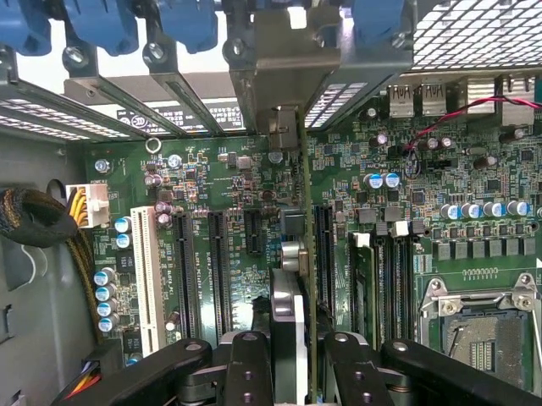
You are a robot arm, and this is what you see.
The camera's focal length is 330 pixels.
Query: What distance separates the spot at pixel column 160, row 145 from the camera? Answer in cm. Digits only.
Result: 19.1
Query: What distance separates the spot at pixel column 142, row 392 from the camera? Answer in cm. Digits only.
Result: 7.9
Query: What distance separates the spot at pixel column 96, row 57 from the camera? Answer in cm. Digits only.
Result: 8.3
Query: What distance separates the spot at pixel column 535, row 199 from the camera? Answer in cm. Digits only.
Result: 19.8
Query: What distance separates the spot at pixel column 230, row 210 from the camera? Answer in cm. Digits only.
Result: 19.5
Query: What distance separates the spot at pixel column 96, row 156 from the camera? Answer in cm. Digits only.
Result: 19.1
